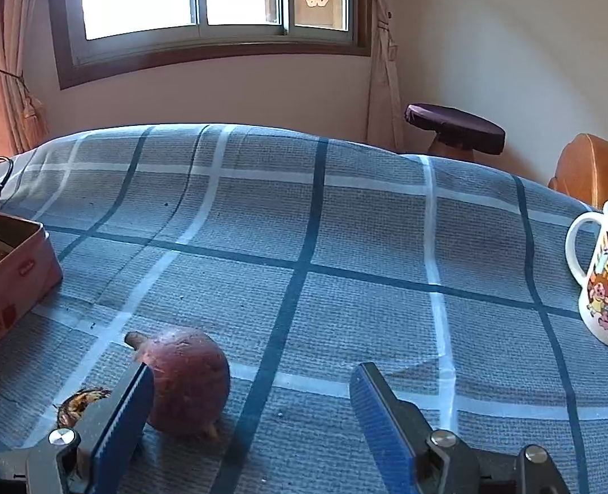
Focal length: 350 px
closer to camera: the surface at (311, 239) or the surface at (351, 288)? the surface at (351, 288)
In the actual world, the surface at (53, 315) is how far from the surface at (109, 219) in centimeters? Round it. approximately 14 cm
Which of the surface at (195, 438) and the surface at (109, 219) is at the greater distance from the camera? the surface at (109, 219)
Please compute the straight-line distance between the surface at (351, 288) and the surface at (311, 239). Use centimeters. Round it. approximately 7 cm
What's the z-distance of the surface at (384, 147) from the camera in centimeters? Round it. approximately 232 cm
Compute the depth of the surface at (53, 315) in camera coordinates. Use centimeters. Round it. approximately 20 cm
